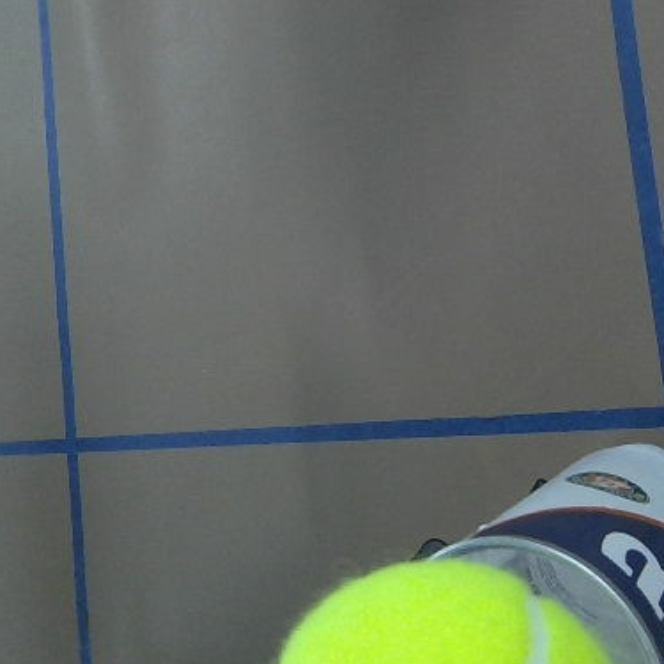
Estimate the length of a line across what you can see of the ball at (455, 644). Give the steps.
Physical span ≈ 5.5 cm
Endpoints: (285, 644), (599, 644)
Apparent span = 599 − 285 = 314 px
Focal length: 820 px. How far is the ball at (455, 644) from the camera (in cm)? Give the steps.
Depth = focal length × physical span / apparent span = 820 × 5.5 / 314 = 14.4 cm
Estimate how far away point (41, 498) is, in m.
0.585
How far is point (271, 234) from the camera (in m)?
0.498
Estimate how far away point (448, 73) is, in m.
0.447
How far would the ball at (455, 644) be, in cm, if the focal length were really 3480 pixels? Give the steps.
Depth = focal length × physical span / apparent span = 3480 × 5.5 / 314 = 61.0 cm
